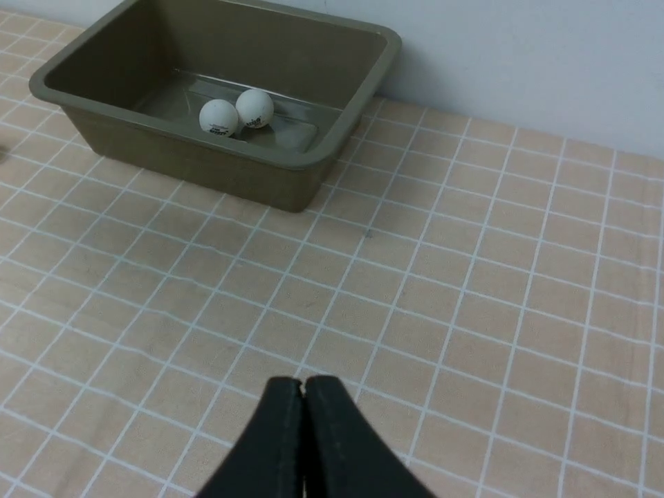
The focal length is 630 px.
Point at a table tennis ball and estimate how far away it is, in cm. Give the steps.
Pixel: (255, 106)
Edge pixels: (246, 90), (264, 125)
Span in the image = sqrt((264 - 246)^2 + (125 - 90)^2) = 39 px
Physical span: about 4.0 cm
Depth = focal length * physical span / span in the image = 630 * 4.0 / 39 = 64.6 cm
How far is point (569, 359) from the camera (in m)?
0.47
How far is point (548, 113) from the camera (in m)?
0.64
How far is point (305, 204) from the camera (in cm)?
58.2
